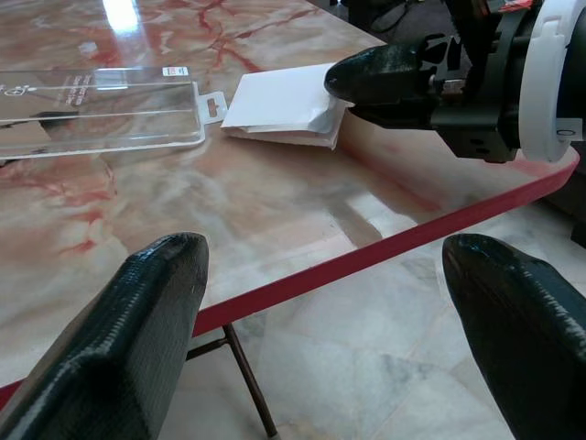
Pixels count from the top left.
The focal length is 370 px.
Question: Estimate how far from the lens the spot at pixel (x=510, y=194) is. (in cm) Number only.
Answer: 21.5

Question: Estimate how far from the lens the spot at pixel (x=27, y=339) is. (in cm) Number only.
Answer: 16.0

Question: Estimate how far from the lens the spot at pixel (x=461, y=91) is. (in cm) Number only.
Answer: 15.6

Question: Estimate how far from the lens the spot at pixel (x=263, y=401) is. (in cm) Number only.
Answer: 77.1

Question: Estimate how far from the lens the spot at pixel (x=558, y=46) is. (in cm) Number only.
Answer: 13.0

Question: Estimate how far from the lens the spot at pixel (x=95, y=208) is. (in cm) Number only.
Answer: 22.0

